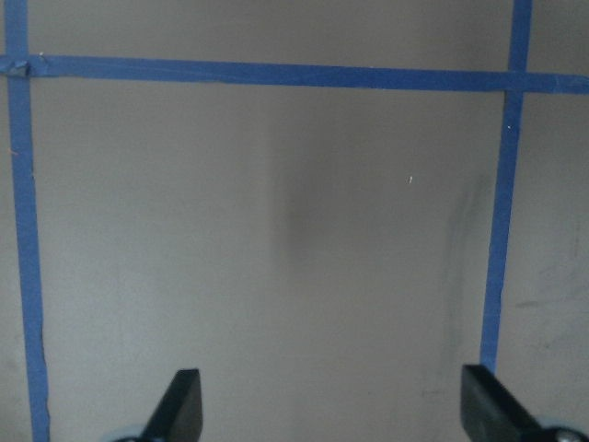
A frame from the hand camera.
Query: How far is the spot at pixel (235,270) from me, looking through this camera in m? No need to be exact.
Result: The camera is 0.22 meters from the spot at pixel (235,270).
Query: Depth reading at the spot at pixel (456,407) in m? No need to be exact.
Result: Approximately 0.24 meters.
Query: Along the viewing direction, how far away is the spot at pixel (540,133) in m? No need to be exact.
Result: About 0.22 meters from the camera.
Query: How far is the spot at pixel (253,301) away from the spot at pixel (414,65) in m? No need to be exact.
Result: I get 0.15 meters.
